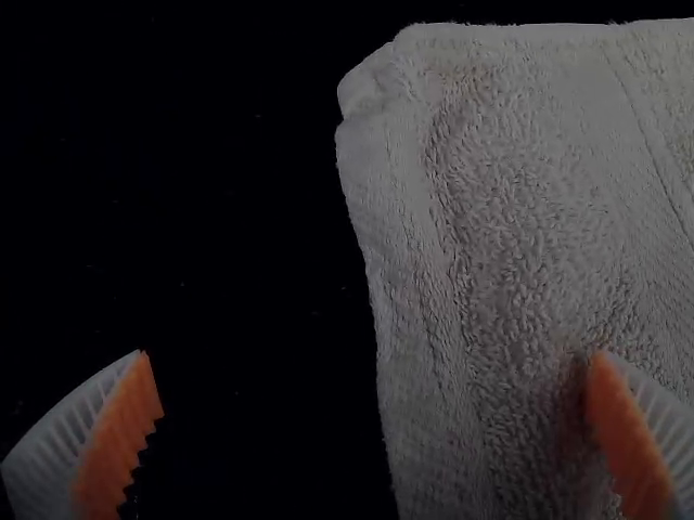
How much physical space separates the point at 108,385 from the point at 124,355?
0.018 metres

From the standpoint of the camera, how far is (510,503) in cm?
10.7

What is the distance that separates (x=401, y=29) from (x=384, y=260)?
6.5cm

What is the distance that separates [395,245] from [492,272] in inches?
0.83

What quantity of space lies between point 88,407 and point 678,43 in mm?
176

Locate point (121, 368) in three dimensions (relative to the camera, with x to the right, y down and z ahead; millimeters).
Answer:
(-52, 20, 109)

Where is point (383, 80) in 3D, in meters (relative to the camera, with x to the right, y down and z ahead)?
(0.001, -0.045, 0.136)

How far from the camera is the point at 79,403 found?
98mm

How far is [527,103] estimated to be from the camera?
135 millimetres

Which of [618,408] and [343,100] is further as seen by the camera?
[343,100]

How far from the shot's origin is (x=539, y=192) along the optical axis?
12.8 centimetres

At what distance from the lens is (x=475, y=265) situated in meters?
0.123

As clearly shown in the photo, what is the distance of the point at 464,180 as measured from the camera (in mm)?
129

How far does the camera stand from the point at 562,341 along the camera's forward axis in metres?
0.117

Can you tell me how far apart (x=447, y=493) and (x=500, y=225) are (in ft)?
0.187

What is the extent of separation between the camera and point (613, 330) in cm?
11.8

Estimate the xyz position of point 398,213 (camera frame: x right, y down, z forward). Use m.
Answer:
(0.004, -0.012, 0.127)

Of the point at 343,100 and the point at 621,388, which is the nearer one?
the point at 621,388

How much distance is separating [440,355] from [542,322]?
2.2 cm

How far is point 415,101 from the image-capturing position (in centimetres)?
13.3
